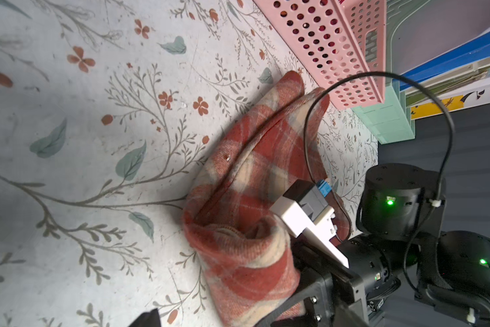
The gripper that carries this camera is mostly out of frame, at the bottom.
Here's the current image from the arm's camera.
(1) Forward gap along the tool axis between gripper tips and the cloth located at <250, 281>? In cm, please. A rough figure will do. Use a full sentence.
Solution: To be level with the cloth located at <250, 281>, the gripper must still advance 6 centimeters.
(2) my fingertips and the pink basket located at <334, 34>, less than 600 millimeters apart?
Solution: Yep
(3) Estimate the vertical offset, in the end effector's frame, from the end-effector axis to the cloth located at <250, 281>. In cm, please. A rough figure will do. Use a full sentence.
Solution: For the arm to point straight at the cloth located at <250, 281>, its up/down shift in the gripper frame is 4 centimeters down.
